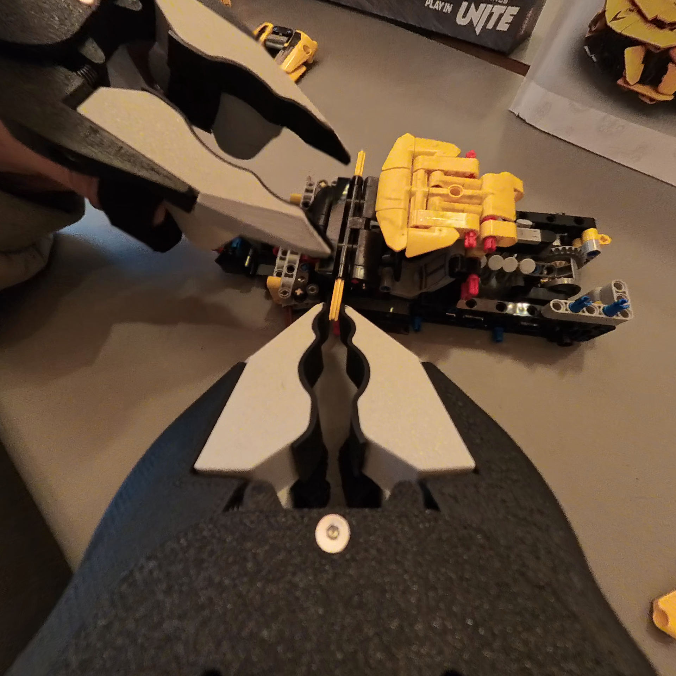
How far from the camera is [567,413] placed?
15.5 centimetres

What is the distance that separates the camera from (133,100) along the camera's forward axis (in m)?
0.100

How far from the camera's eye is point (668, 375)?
162 millimetres

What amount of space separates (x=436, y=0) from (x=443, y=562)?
1.513ft

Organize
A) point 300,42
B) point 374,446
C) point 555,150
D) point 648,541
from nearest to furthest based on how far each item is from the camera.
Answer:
point 374,446, point 648,541, point 555,150, point 300,42

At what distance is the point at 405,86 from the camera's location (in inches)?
11.02

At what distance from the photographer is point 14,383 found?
17.0cm

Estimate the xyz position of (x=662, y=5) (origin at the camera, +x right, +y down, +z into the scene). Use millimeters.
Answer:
(197, -202, 172)

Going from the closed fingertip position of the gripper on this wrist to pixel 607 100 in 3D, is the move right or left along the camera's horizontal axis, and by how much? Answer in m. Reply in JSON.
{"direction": "right", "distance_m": 0.202}

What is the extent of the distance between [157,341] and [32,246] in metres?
0.101

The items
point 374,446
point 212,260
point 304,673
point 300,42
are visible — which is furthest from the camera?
point 300,42

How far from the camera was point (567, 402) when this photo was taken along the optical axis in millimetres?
157

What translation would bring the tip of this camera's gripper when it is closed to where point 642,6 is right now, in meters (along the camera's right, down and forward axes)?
(0.191, -0.191, 0.025)

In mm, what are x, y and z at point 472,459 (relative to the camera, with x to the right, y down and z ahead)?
(31, 28, 66)

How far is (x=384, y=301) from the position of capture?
0.164 m

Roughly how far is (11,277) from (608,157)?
0.435 m

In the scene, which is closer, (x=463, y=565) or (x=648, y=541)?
(x=463, y=565)

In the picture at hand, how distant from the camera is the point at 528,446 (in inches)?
5.88

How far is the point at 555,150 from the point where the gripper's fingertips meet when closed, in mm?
248

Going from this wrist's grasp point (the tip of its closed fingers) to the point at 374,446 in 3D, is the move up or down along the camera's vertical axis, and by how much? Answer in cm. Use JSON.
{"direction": "down", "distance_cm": 4.1}

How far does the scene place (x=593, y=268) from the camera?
19.1 cm

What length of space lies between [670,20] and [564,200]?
0.104m

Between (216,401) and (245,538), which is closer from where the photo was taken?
(245,538)

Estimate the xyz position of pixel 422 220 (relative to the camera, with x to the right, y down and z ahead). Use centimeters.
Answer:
(3.7, -5.2, 12.5)

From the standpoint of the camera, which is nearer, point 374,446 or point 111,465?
point 374,446

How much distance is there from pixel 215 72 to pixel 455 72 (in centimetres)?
28.2

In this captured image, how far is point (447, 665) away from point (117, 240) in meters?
0.275
